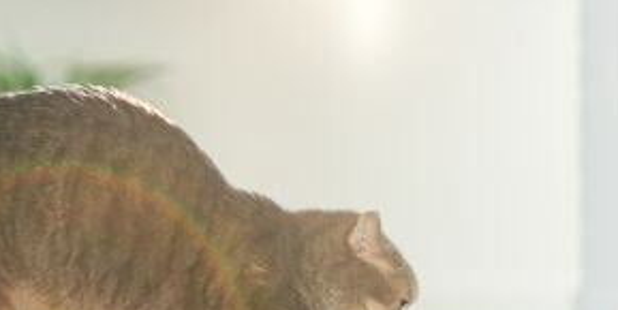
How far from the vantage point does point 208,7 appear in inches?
198

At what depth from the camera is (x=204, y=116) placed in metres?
4.98

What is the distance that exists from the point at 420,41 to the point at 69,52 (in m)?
1.41

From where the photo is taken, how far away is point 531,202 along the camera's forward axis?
500 centimetres

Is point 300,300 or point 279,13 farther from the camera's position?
point 279,13

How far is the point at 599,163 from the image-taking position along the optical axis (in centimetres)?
383

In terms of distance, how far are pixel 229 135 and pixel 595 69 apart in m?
1.65

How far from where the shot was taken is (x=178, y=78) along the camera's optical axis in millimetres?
4979

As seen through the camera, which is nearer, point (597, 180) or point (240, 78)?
point (597, 180)

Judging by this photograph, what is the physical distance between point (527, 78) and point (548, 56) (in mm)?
122

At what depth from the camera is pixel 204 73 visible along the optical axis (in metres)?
5.00

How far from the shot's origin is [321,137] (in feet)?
16.4

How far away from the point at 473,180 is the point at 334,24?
83 cm

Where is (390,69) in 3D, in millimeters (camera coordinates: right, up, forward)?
(322, 340, 5019)

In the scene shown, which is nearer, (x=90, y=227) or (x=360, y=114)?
(x=90, y=227)

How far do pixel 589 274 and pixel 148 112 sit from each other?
2.54m

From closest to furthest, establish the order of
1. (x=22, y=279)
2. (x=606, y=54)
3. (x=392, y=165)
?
(x=22, y=279), (x=606, y=54), (x=392, y=165)

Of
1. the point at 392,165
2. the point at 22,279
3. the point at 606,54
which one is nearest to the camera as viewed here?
the point at 22,279

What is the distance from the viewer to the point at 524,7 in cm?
510

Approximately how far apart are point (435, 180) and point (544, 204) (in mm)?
441

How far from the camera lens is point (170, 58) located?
4.98 m

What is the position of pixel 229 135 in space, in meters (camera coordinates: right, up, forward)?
(-0.32, 0.08, 4.99)

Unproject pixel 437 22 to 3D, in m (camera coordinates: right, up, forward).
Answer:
(0.51, 0.53, 5.07)
